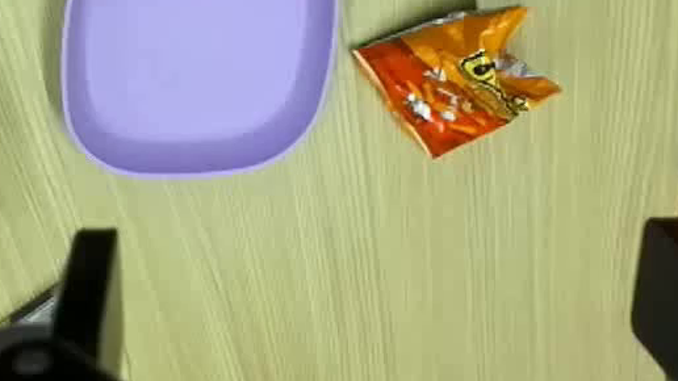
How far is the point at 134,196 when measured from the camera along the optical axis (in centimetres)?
70.3

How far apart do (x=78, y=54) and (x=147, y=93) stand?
0.205 feet

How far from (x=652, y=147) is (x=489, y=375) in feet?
0.860

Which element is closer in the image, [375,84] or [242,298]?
[375,84]

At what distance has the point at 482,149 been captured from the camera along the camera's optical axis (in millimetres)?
790

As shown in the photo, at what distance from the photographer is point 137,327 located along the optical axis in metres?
0.773

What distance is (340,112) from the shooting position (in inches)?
28.50

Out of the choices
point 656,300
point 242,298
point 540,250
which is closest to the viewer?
point 656,300

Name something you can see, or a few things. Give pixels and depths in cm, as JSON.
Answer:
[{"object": "purple plate", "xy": [203, 49], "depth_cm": 65.3}, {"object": "crumpled orange chip bag", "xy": [457, 78], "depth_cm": 68.6}]

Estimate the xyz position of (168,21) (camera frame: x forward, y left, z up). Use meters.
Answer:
(0.633, 0.115, 0.114)

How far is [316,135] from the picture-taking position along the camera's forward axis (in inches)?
28.68

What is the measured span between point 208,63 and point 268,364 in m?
0.304

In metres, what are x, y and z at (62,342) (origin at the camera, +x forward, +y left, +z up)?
(0.115, 0.034, -0.019)

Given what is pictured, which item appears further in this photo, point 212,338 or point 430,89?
point 212,338

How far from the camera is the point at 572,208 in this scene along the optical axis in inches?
33.85

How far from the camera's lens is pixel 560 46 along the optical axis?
0.758 meters

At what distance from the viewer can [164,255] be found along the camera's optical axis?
74.2cm

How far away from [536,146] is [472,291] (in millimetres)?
149
